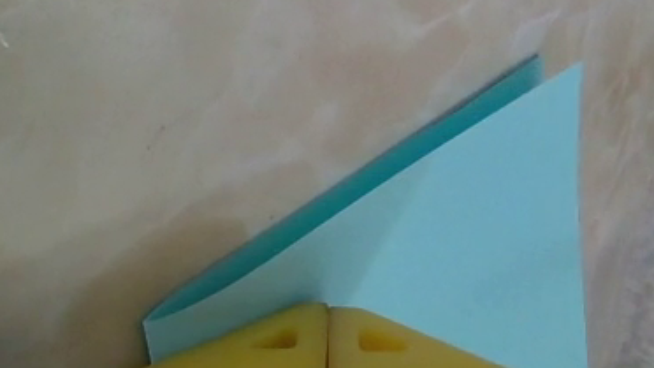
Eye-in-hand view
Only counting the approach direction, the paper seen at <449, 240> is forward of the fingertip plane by 2.1 cm.
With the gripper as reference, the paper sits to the right.
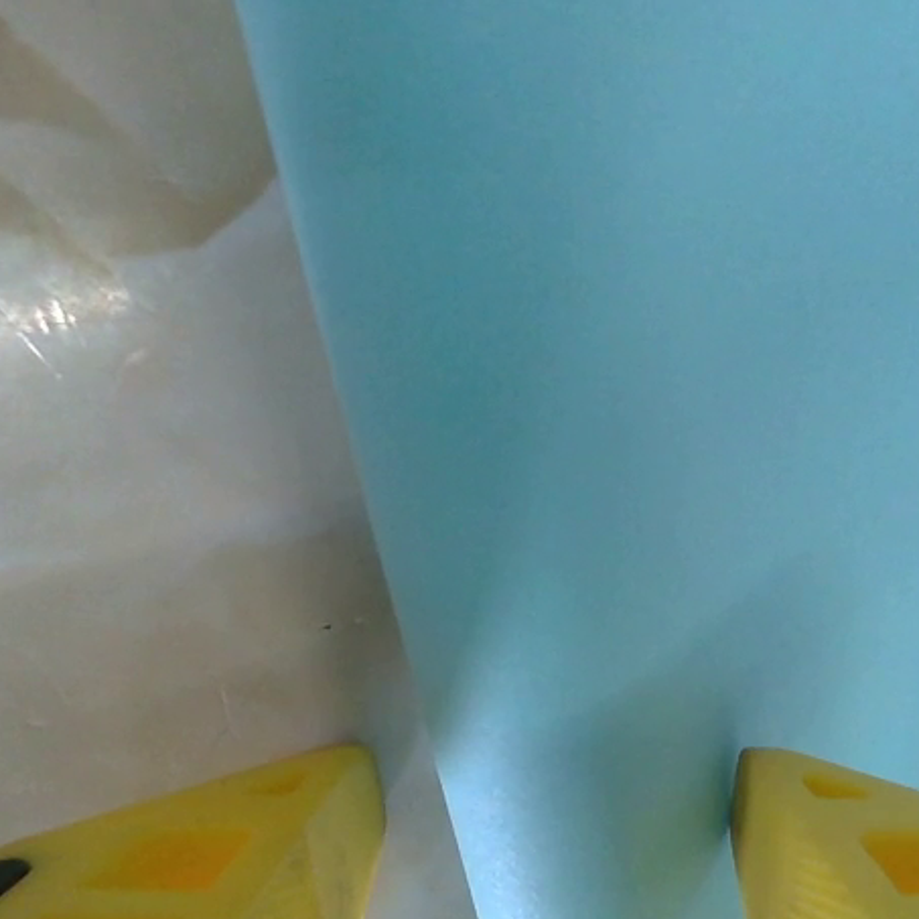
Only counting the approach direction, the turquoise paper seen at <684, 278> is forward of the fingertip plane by 1.4 cm.
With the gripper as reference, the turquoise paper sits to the right.
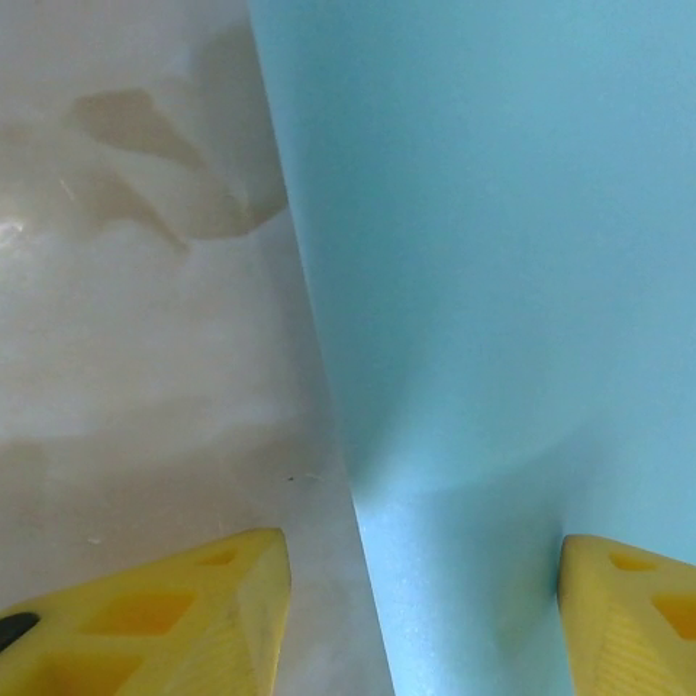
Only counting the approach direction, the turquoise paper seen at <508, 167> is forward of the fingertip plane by 2.7 cm.
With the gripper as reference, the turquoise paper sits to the right.
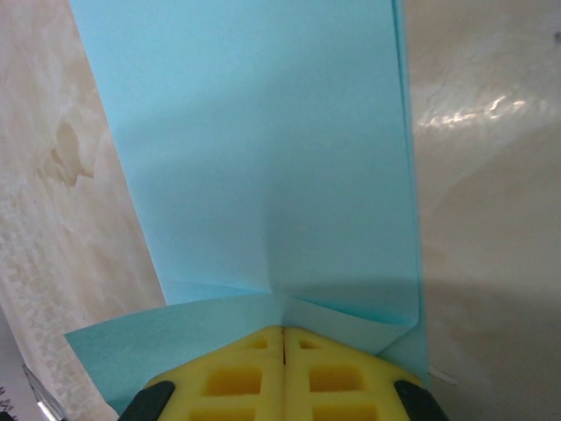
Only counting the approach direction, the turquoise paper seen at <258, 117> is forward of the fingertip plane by 0.9 cm.
